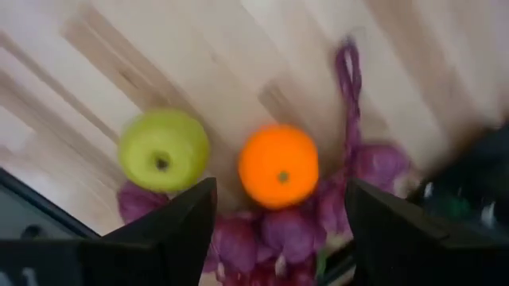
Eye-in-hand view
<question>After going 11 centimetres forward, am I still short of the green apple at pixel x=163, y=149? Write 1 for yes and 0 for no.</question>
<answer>0</answer>
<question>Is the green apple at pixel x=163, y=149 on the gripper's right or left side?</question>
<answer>left</answer>
